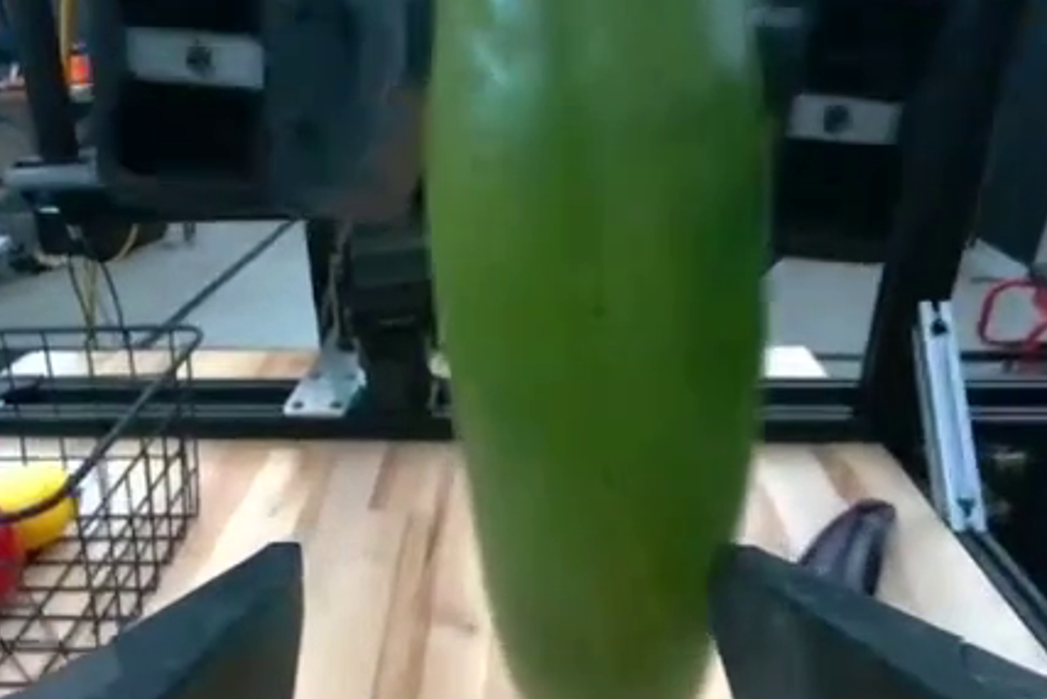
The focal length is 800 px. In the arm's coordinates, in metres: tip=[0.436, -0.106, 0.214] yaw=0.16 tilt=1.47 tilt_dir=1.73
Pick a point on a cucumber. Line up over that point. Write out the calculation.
Cucumber: at (597, 136)
Spot straight below the gripper: (512, 575)
Gap right in the picture ≈ 0.008 m
Gap up in the picture ≈ 0.005 m
Picture right, in the arm's axes = (cos(yaw), sin(yaw)) = (cos(0.16), sin(0.16)) = (0.987, 0.159)
Picture up, in the arm's axes = (-sin(yaw), cos(yaw)) = (-0.159, 0.987)
Move = gap right × picture right + gap up × picture up = 0.008 × (0.987, 0.159) + 0.005 × (-0.159, 0.987) = (0.007, 0.006) m
Goal = tip + move = (0.436, -0.106) + (0.007, 0.006) = (0.443, -0.100) m
Distance to move = √(0.007² + 0.006²) = 0.009 m
Lined up before the move (within 0.02 m)? 0.009 < 0.02, so yes
